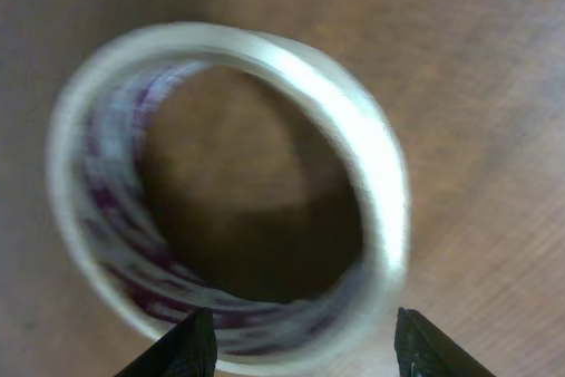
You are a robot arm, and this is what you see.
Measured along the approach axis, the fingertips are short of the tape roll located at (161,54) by 0.6 centimetres.
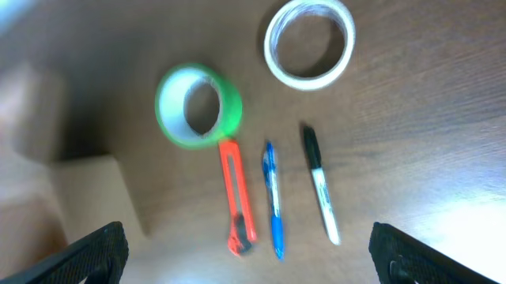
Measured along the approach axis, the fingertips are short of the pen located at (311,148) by 18.8 centimetres.
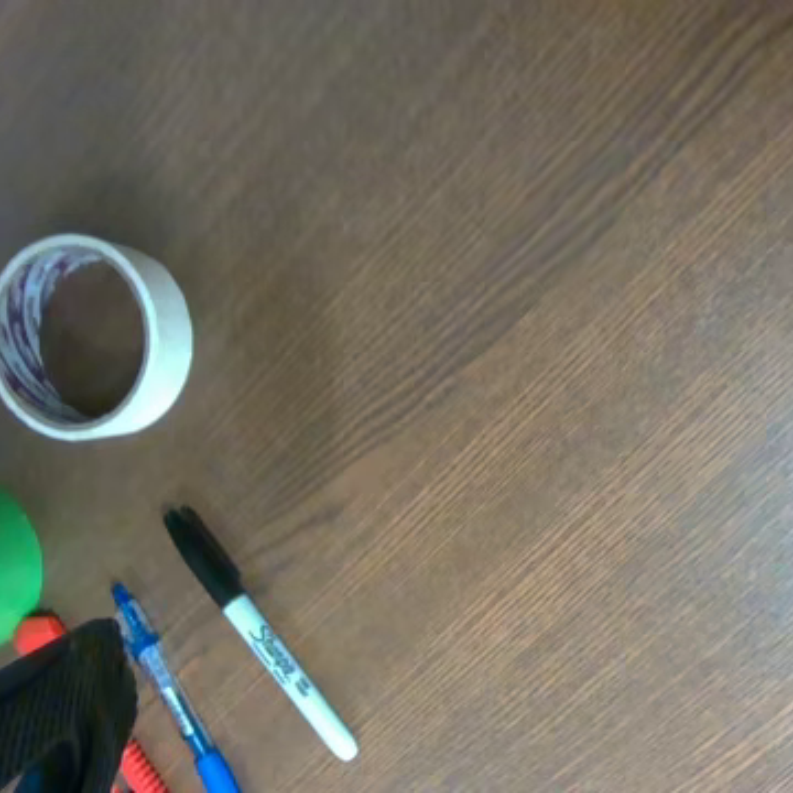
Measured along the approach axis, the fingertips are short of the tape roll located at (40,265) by 24.3 centimetres.
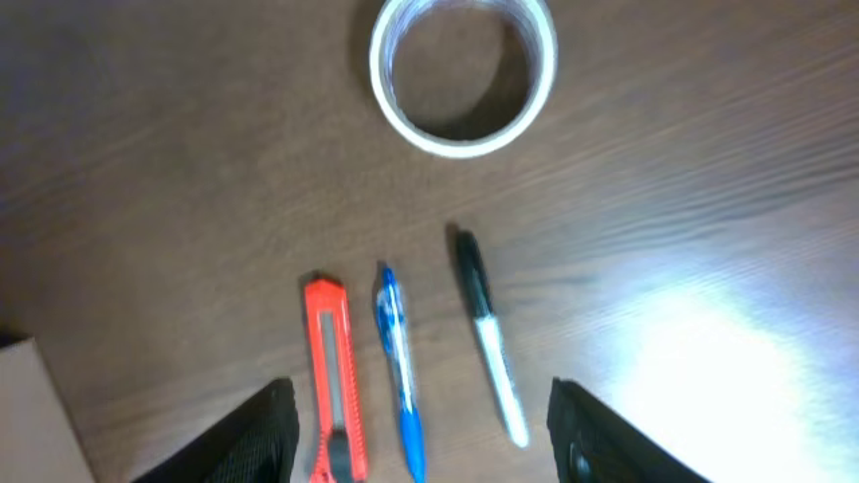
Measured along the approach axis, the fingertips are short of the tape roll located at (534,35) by 16.7 centimetres.
